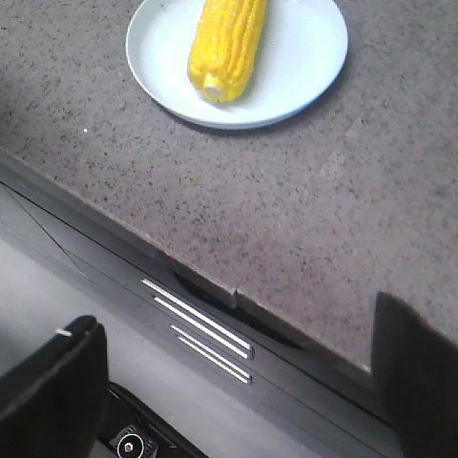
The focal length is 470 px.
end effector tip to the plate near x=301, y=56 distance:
33.7 cm
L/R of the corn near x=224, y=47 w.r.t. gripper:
left
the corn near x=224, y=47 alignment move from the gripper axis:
left by 1.2 cm, up by 6.7 cm
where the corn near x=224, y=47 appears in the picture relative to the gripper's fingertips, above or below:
above
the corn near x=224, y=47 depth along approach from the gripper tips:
27.2 cm
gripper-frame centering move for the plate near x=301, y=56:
right by 5.2 cm, up by 5.8 cm
